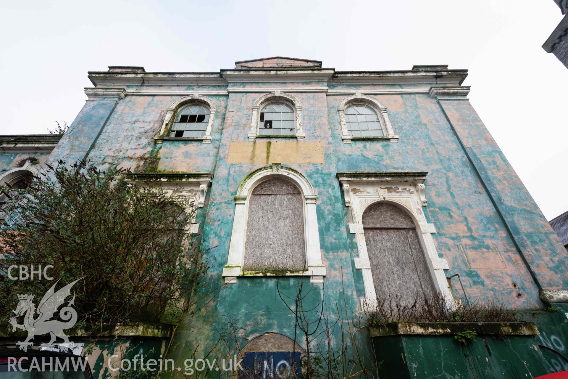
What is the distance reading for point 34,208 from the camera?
477 centimetres

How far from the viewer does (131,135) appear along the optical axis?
26.8 feet

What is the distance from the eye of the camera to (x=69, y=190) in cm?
497

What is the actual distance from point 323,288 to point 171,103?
309 inches

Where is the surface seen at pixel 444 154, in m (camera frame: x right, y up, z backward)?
(4.74, 1.03, -7.65)

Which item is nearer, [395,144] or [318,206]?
[318,206]

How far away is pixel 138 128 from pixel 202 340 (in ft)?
21.8

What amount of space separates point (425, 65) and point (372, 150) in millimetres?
4645

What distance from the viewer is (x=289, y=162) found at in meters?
7.25

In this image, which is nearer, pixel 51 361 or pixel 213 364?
pixel 51 361

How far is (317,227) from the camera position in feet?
20.3

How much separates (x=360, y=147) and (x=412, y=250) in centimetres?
321

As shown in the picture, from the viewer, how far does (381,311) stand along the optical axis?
4992mm

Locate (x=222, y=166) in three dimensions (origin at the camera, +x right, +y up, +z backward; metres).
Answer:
(-1.70, 0.64, -7.20)

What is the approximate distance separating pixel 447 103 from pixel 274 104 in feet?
19.2

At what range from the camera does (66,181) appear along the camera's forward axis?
5.32m

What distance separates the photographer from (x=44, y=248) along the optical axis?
4.32 meters

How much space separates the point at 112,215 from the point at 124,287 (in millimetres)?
1535

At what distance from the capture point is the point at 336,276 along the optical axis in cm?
556

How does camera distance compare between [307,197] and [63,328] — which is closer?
[63,328]

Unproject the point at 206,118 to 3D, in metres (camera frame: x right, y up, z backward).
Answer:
(-2.61, 2.38, -8.70)

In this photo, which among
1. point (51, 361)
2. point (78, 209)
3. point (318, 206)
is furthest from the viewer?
point (318, 206)

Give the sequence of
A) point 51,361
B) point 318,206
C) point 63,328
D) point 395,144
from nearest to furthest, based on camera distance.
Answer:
point 51,361
point 63,328
point 318,206
point 395,144
